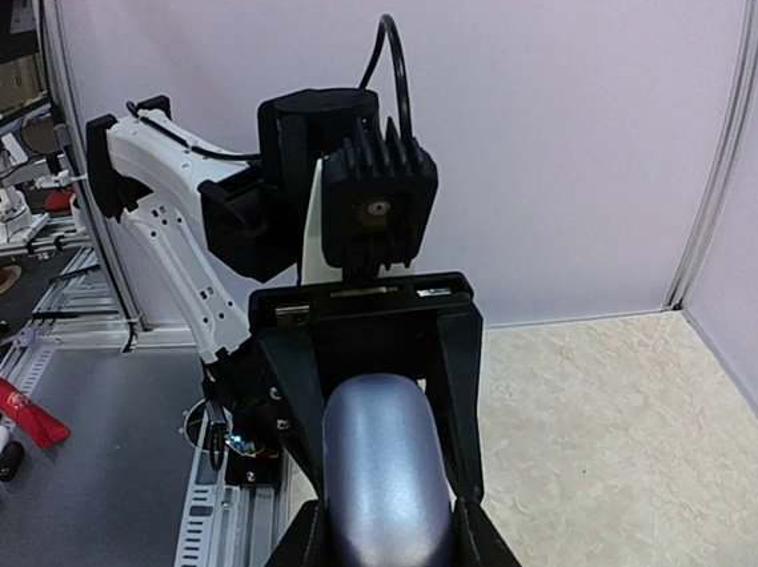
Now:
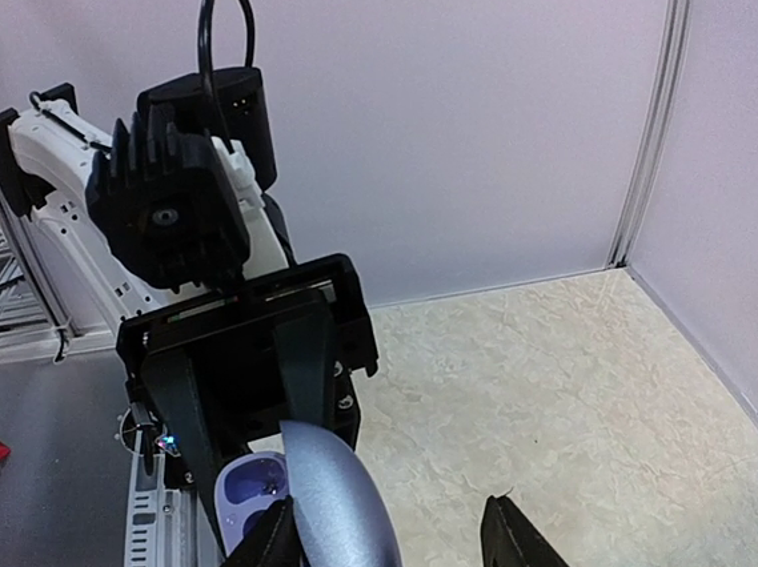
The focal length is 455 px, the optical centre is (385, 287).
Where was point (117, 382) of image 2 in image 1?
[185, 380]
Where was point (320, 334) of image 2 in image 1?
moved
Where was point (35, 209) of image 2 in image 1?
[126, 211]
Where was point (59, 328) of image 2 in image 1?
[129, 320]
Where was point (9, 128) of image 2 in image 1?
[108, 132]
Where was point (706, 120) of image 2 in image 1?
out of view
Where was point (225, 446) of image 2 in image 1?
moved
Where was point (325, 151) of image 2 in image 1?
hidden
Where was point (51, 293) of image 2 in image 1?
[125, 287]
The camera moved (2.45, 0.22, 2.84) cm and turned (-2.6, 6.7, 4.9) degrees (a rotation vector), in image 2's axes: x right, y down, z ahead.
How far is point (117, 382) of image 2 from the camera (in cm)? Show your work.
Same point in image 1: (185, 380)
Lens distortion: too large to triangulate
Depth ≈ 56.9 cm
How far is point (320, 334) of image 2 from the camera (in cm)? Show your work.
Same point in image 1: it moved, so can't triangulate
Depth ≈ 14.8 cm
